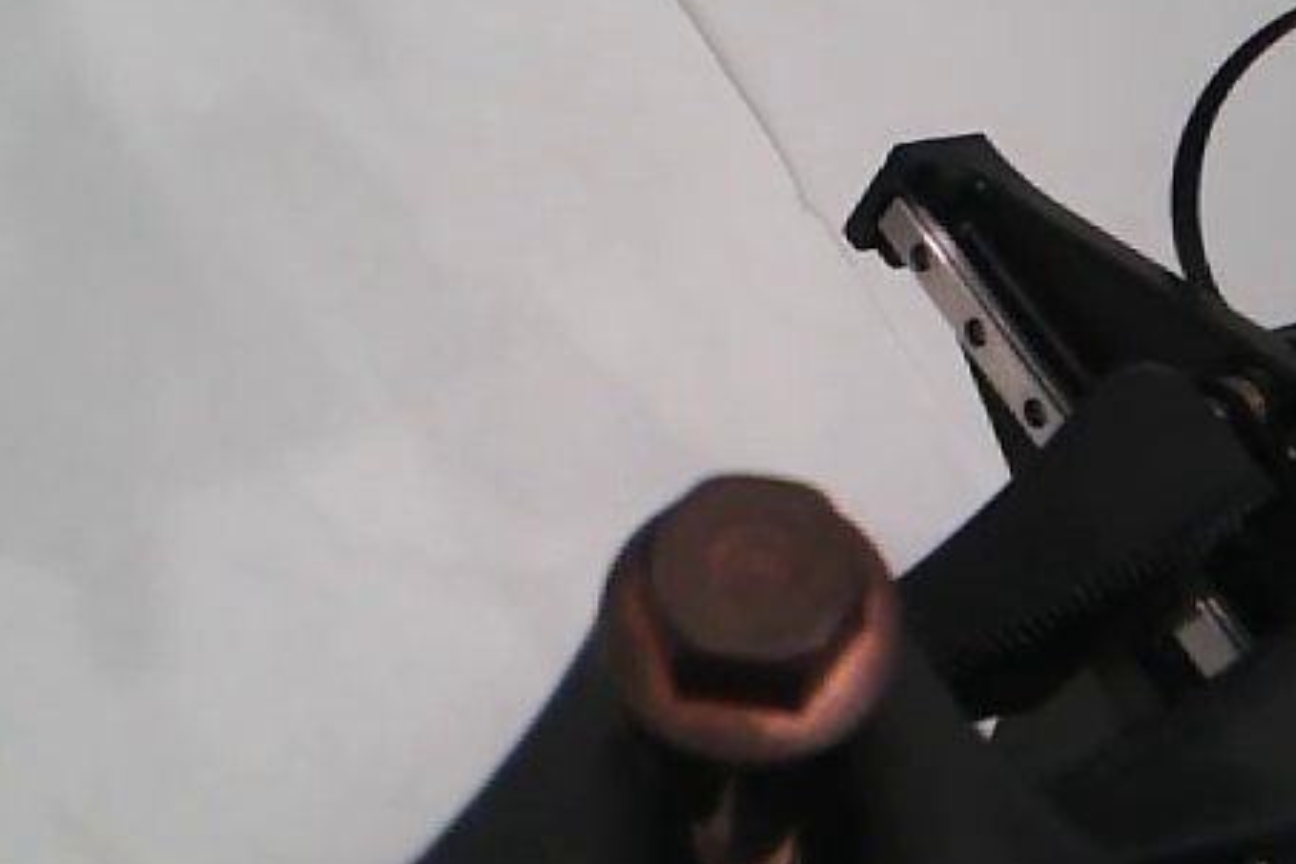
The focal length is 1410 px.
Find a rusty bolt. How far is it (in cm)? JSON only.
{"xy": [753, 613], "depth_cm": 8.1}
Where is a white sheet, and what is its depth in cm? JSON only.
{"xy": [307, 241], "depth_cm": 53.6}
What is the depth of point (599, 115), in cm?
71.1
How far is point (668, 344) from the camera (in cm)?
66.5
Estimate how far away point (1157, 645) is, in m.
0.175
